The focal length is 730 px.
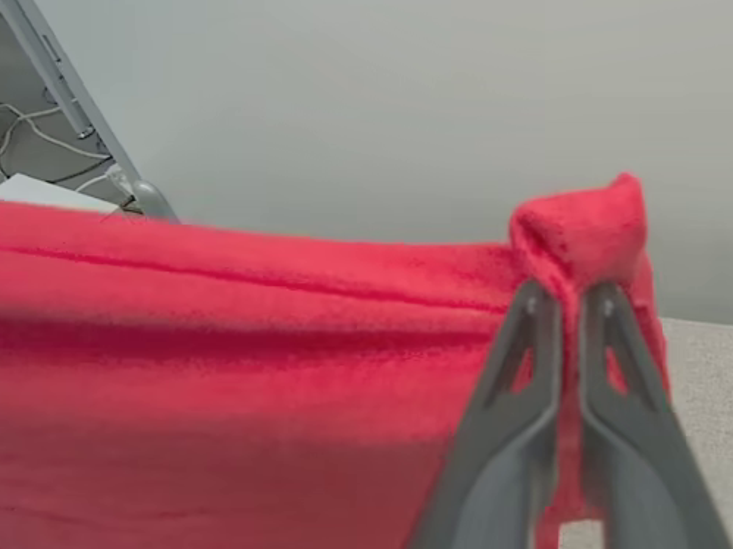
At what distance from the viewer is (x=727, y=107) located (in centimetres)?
55.0

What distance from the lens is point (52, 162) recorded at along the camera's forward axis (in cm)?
168.8

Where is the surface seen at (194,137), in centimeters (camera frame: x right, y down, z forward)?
(-20.0, -16.6, 92.8)

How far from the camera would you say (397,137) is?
76.3cm

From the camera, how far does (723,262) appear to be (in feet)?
2.199

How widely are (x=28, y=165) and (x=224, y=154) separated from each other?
3.063ft

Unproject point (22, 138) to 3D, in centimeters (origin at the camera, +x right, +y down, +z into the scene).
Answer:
(-74.9, -30.8, 180.1)

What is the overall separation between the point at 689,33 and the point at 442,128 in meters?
0.272

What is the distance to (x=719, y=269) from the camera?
2.234 ft

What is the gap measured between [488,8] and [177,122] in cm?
45.9

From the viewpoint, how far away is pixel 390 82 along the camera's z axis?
2.343 ft

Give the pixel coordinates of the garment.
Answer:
(44, 385)

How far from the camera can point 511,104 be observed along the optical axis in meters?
0.659

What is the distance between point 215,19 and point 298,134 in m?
0.144

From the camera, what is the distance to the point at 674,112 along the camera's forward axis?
57.7 centimetres
